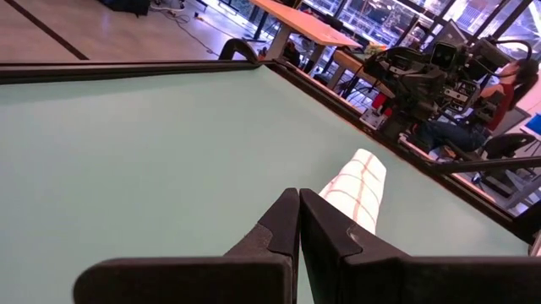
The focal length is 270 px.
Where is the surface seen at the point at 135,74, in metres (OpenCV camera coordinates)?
(-0.208, -0.122, 0.412)

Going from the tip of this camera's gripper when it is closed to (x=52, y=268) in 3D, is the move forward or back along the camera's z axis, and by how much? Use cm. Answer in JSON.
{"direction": "forward", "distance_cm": 6.3}

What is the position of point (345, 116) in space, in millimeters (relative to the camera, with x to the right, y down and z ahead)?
(197, -104, 745)

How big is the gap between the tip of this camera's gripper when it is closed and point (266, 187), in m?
0.236

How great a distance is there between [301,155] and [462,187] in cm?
50.3

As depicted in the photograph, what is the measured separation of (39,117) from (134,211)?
0.472 feet

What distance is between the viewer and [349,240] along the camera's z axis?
6.5 centimetres

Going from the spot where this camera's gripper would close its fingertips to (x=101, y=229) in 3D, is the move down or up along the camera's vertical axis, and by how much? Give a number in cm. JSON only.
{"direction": "down", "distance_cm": 3.7}

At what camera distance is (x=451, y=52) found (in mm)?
518

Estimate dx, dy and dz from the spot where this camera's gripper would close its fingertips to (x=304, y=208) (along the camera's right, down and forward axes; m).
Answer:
(0.000, -0.002, -0.021)

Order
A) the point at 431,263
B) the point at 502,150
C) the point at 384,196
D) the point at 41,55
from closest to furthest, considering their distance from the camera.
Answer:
the point at 431,263 < the point at 384,196 < the point at 41,55 < the point at 502,150

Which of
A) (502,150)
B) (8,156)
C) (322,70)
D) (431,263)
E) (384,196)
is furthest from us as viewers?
(322,70)

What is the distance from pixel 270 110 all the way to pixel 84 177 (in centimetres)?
37.0

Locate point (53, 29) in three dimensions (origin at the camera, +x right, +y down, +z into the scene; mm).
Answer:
(-1479, -852, 1826)

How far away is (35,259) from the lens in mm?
173

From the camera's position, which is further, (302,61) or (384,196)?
(302,61)

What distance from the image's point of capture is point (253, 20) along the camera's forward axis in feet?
13.370

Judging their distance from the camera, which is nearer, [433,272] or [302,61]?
[433,272]

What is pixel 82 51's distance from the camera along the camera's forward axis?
5.806 feet

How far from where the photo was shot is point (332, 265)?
6.4cm

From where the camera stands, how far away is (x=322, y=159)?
480mm

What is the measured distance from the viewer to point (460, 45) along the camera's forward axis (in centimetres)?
50.7

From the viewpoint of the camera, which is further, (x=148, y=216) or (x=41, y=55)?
(x=41, y=55)

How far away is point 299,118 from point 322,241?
532 millimetres

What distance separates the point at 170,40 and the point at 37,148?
2.757 meters

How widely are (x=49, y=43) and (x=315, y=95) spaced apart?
187.3 centimetres

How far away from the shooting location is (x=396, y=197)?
0.491m
